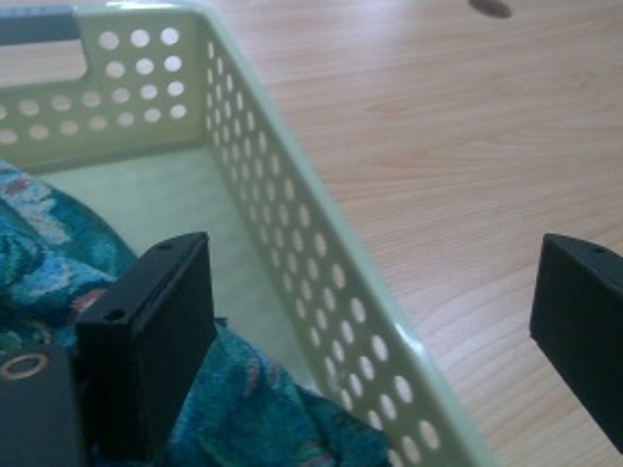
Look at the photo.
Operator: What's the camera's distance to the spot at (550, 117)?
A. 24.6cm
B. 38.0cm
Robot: B.
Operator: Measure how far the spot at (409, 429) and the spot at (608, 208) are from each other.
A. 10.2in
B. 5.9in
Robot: A.
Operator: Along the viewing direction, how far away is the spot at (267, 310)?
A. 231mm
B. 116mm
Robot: A.
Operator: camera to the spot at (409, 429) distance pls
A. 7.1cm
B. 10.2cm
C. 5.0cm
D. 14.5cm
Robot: D.
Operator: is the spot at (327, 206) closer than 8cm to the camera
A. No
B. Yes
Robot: A.
